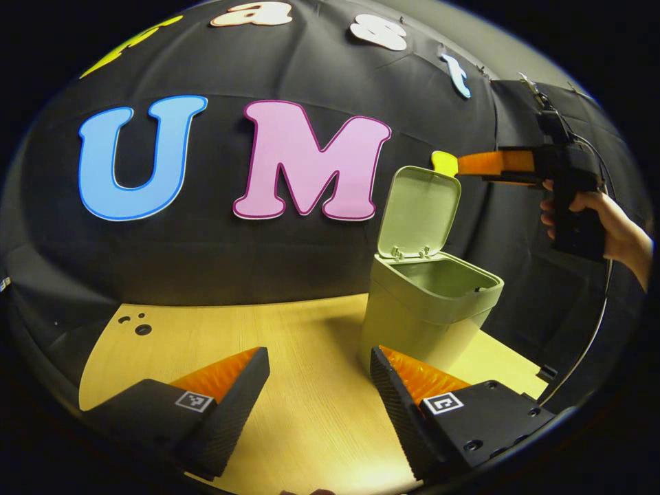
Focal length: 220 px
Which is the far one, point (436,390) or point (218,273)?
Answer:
point (218,273)
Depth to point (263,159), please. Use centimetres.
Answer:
approx. 40.9 centimetres
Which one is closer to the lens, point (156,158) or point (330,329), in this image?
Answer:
point (156,158)
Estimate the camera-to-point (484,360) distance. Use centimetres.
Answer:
approx. 41.0 centimetres
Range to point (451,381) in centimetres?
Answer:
approx. 8.5 centimetres
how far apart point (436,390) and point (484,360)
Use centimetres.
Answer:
approx. 56.1 centimetres
